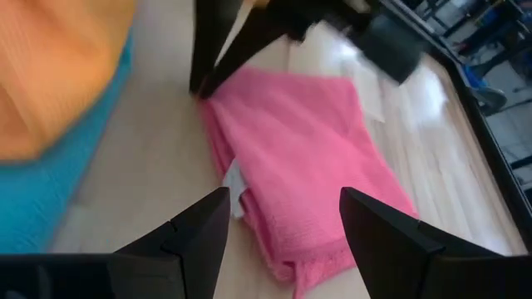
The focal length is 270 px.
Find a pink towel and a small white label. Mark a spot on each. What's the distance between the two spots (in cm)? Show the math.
Pink towel: pixel (283, 117), depth ≈ 21.0 cm
Small white label: pixel (233, 179), depth ≈ 16.2 cm
Offset in the image plane ≈ 5.5 cm
Depth offset = 21.0 − 16.2 = 4.8 cm
Distance = √(offset in the image plane² + depth offset²) = √(5.5² + 4.8²) = 7.3 cm
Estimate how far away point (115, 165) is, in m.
0.14
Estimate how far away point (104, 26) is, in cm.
12.1
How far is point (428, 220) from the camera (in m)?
0.26
